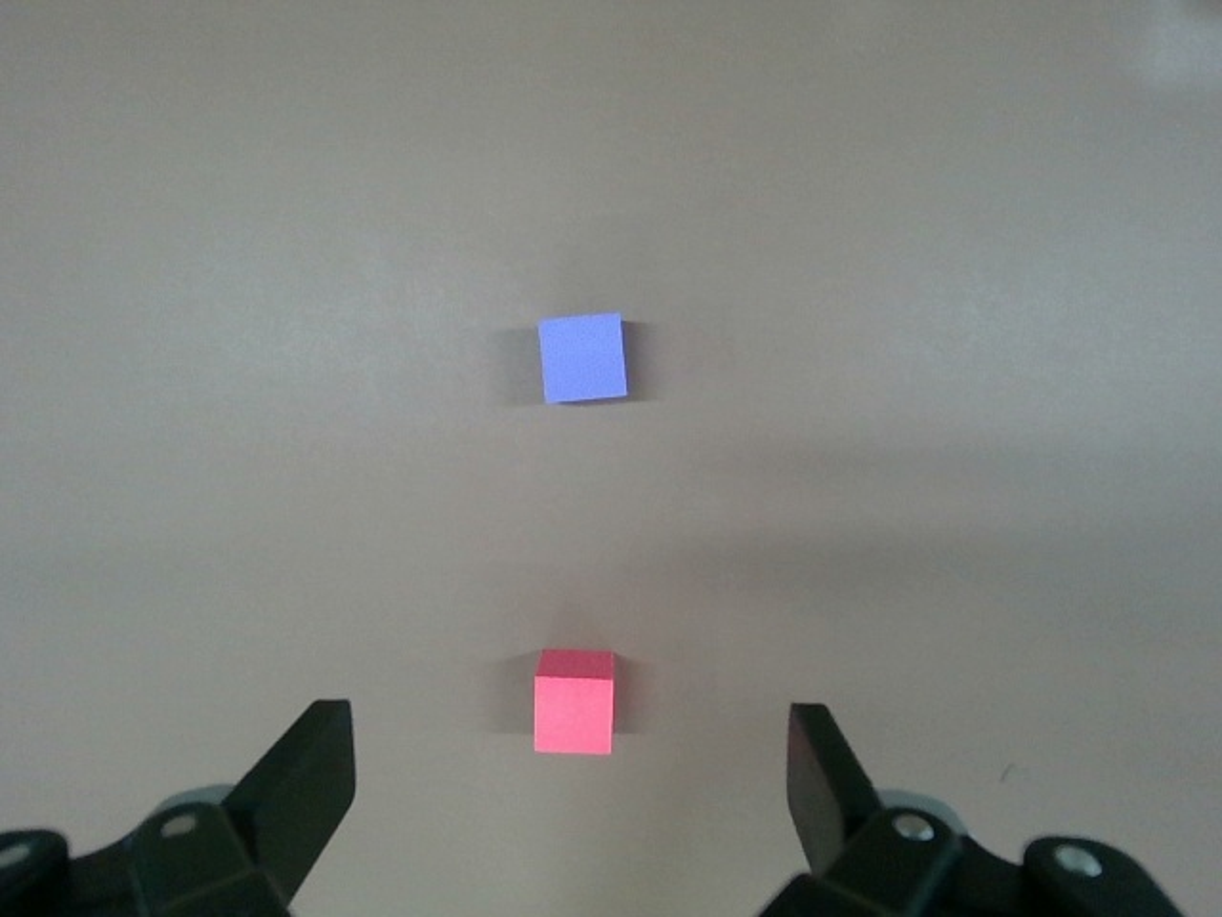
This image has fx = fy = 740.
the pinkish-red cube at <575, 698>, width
63 mm
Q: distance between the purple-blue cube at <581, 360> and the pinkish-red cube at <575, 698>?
258 mm
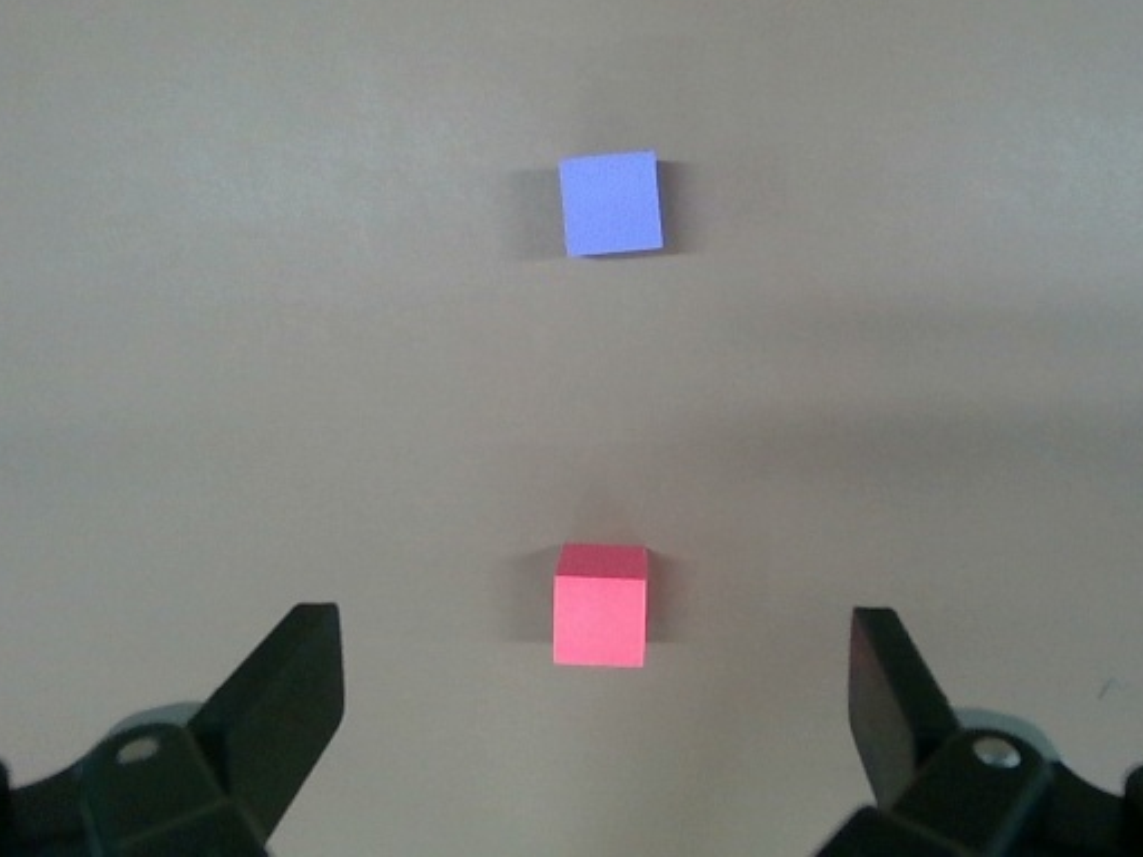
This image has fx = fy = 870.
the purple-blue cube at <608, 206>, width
60 mm
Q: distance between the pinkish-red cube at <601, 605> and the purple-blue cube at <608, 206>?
261 mm
